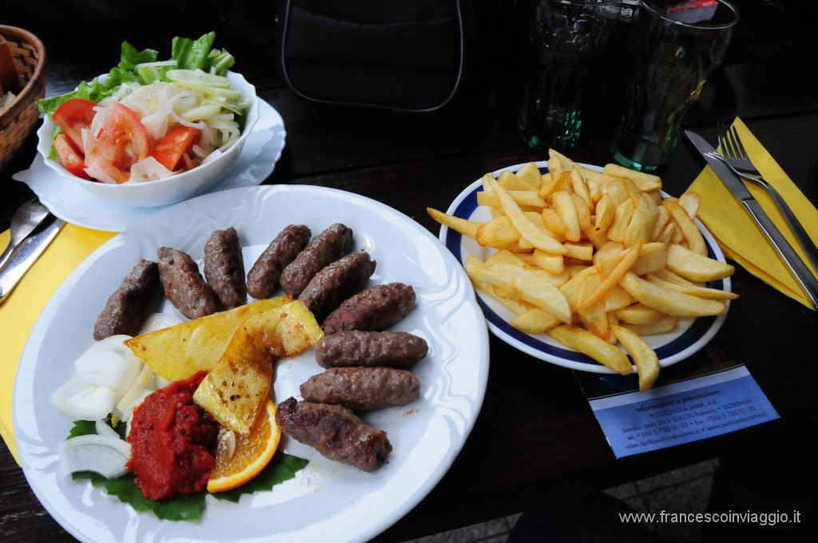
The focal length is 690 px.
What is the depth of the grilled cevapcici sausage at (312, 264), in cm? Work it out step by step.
Edges: (281, 287), (350, 228)
Actual size ≈ 6.6 cm
Size in the image = √((350 - 281)² + (287 - 228)²) = 91 px
Distance = focal length × actual size / size in the image = 690 × 6.6 / 91 = 50.0 cm
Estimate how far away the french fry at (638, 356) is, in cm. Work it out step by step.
Edges: (614, 324), (645, 391)
Actual size ≈ 4.4 cm
Size in the image = √((645 - 614)² + (391 - 324)²) = 74 px
Distance = focal length × actual size / size in the image = 690 × 4.4 / 74 = 41.0 cm
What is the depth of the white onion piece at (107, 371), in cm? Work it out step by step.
Edges: (80, 357), (133, 383)
Actual size ≈ 3.7 cm
Size in the image = √((133 - 80)² + (383 - 357)²) = 59 px
Distance = focal length × actual size / size in the image = 690 × 3.7 / 59 = 43.3 cm
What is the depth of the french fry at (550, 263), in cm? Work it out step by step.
Edges: (532, 257), (564, 265)
Actual size ≈ 2.1 cm
Size in the image = √((564 - 532)² + (265 - 257)²) = 33 px
Distance = focal length × actual size / size in the image = 690 × 2.1 / 33 = 43.9 cm
